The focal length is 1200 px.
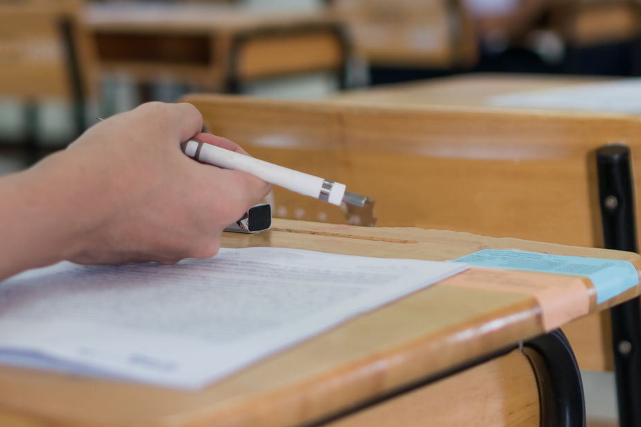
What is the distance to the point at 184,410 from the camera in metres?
0.47

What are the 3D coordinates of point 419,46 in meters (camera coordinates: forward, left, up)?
(4.01, -0.33, 0.55)

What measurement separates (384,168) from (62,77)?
8.43 ft

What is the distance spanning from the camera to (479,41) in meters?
4.46

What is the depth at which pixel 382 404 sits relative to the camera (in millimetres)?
658

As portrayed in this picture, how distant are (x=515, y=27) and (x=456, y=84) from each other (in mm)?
2548

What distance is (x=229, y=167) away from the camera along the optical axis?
0.75 m

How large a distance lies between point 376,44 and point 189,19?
671 mm

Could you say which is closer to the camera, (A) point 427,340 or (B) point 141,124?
(A) point 427,340

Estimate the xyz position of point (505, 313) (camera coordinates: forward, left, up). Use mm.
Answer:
(622, -95, -52)

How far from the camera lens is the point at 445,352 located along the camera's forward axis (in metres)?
0.58

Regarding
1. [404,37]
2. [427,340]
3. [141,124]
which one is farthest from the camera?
[404,37]

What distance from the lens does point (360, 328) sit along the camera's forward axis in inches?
23.1

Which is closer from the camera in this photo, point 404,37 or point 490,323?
point 490,323

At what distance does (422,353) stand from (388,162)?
54 cm

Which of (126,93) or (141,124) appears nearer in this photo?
(141,124)

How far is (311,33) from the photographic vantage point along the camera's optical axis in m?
3.80

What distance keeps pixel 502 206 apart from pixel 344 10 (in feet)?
10.3

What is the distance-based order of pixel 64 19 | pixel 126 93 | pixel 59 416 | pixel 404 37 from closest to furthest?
pixel 59 416 → pixel 64 19 → pixel 404 37 → pixel 126 93

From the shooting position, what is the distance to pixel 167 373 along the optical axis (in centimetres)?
51

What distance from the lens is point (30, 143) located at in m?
4.86

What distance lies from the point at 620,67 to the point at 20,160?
251cm

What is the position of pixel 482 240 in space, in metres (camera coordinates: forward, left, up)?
(0.82, -0.11, -0.02)
